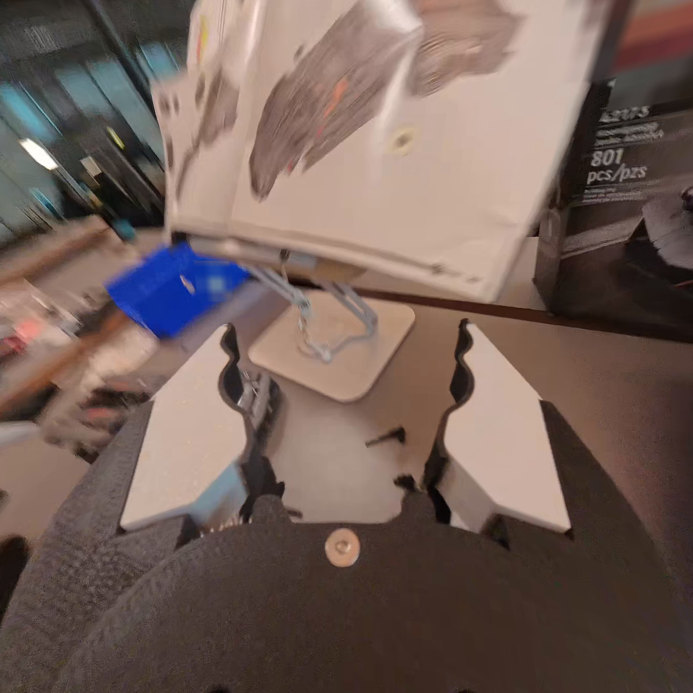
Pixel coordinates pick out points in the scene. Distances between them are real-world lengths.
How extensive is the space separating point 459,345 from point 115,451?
119 millimetres

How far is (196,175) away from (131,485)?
0.328 meters

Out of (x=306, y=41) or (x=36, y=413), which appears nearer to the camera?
(x=306, y=41)

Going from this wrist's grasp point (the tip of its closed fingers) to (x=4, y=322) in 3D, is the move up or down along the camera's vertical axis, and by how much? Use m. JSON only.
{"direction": "up", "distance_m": 0.062}

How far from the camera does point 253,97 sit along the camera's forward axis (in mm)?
244

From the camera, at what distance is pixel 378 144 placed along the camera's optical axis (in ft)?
0.480

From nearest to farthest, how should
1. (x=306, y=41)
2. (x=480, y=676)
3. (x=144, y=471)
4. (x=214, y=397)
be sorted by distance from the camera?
(x=480, y=676), (x=144, y=471), (x=214, y=397), (x=306, y=41)

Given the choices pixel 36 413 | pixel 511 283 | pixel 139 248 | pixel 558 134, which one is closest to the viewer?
pixel 558 134

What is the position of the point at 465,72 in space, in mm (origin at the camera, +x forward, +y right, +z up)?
(127, 52, 120)

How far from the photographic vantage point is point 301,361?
40.4cm

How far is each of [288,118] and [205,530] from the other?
24.2 centimetres

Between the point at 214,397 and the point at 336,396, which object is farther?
the point at 336,396

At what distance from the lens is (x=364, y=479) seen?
0.267m

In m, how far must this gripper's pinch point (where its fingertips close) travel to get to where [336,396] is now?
0.202

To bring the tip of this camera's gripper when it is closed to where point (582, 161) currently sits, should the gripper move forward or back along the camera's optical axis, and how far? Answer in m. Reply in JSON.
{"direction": "forward", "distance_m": 0.064}

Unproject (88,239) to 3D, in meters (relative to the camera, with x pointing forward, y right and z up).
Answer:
(1.493, -1.323, 0.550)

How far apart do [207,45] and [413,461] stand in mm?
506

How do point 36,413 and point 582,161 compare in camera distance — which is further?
point 36,413

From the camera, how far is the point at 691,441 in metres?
0.207

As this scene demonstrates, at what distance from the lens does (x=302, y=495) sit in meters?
0.277

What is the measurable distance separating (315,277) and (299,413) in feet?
0.591

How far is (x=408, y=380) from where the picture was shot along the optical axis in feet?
1.069

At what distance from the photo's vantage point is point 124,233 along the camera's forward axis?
4.277ft

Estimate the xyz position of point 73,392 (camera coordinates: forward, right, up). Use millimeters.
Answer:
(566, -531, -90)

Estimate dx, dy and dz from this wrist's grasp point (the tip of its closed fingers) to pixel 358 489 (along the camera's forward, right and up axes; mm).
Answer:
(110, 10, -145)

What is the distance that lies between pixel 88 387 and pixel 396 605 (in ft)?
2.370

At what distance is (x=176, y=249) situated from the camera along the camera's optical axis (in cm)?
71.7
